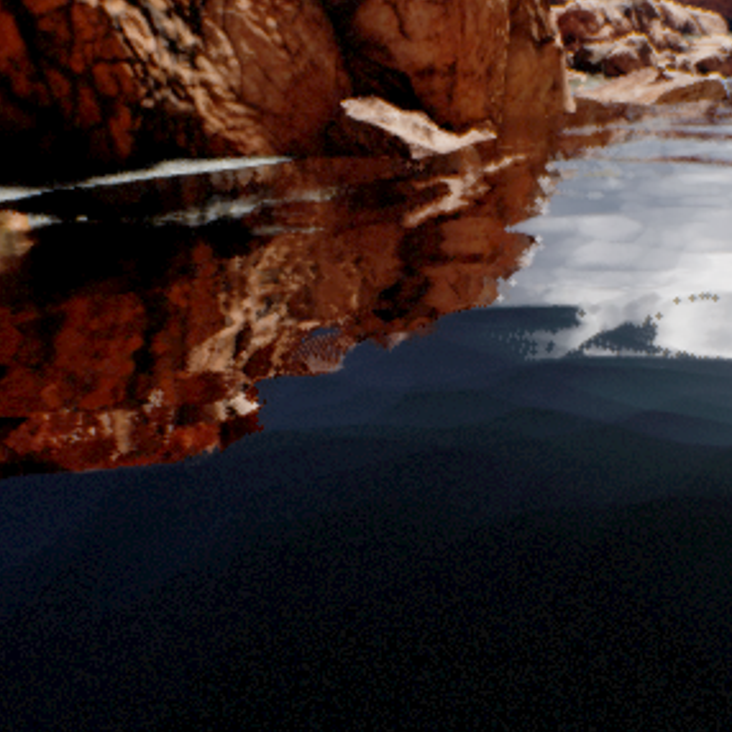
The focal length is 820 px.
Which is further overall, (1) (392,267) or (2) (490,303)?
(1) (392,267)

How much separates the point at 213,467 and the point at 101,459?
2.01m

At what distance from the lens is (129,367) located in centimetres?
1803

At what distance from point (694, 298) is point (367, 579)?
13.3m

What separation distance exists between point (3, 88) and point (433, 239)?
83.1ft

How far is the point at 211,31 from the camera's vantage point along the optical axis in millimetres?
44820

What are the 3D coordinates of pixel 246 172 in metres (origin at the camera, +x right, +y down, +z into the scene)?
(-5.74, -9.52, 41.59)

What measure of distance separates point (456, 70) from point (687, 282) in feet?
114

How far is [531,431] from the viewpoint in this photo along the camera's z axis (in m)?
14.0

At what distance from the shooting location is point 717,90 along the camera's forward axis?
6579cm

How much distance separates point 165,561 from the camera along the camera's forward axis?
1128cm

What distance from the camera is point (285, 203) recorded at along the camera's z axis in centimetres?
3376

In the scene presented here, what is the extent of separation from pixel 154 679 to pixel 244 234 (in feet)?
70.6

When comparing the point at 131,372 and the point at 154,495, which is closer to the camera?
the point at 154,495

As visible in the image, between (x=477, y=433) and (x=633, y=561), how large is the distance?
4248 mm

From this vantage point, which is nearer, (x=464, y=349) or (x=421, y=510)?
(x=421, y=510)

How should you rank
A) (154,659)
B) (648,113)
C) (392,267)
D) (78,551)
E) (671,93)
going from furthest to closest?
1. (671,93)
2. (648,113)
3. (392,267)
4. (78,551)
5. (154,659)

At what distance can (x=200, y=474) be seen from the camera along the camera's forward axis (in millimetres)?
13424

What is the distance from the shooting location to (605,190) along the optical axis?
109ft

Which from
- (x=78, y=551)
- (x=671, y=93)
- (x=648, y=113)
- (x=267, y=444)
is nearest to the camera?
(x=78, y=551)

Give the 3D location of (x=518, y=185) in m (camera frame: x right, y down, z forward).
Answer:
(6.63, -7.77, 35.05)

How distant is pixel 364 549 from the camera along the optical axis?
11.2 meters

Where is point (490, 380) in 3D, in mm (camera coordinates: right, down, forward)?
(2496, 285, 16109)
